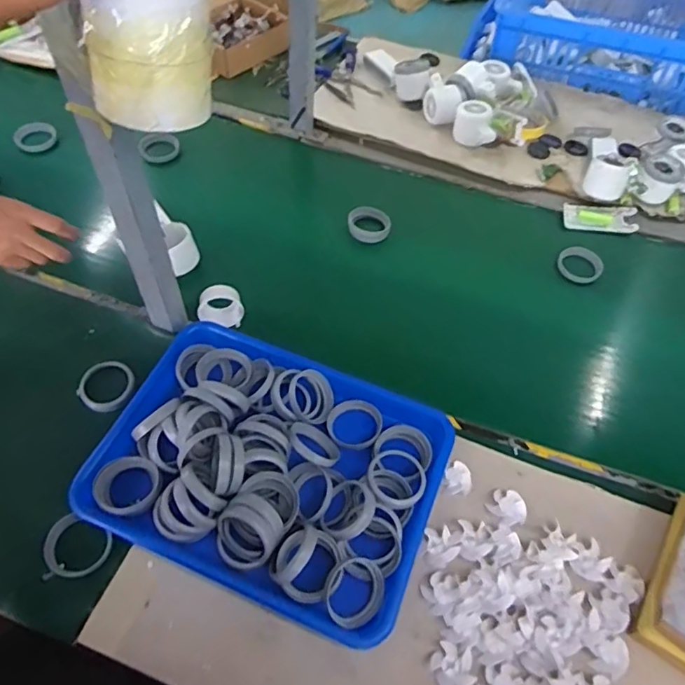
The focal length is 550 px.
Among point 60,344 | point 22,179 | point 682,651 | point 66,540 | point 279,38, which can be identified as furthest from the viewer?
point 279,38

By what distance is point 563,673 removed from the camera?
1.601 ft

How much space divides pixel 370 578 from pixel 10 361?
1.879 feet

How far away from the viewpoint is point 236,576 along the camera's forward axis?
538mm

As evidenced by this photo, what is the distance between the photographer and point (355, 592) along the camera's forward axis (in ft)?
1.74

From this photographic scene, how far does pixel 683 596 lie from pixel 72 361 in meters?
0.80

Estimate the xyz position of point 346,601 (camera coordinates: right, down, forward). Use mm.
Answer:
(4, 247, 528)

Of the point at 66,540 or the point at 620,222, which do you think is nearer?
the point at 66,540

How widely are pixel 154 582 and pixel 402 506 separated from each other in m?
0.25

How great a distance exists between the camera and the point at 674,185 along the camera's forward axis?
2.782 ft

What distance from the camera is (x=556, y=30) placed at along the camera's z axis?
1.04m

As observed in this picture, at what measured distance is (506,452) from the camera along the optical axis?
24.77 inches

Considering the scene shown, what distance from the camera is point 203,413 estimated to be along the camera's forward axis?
1.860 ft

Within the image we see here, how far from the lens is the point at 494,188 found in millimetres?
882

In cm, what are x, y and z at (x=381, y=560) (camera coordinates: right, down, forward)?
(3.8, 21.2, 53.9)

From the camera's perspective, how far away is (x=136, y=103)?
14.76 inches

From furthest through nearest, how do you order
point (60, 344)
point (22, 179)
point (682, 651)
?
point (22, 179)
point (60, 344)
point (682, 651)

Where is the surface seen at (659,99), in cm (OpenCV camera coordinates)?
(62.2, -47.6, 108.8)

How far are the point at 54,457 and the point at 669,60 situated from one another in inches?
47.96

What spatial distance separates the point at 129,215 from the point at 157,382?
21.0cm

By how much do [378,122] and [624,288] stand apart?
481mm

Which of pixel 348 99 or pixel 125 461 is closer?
pixel 125 461

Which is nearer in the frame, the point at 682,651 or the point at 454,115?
the point at 682,651
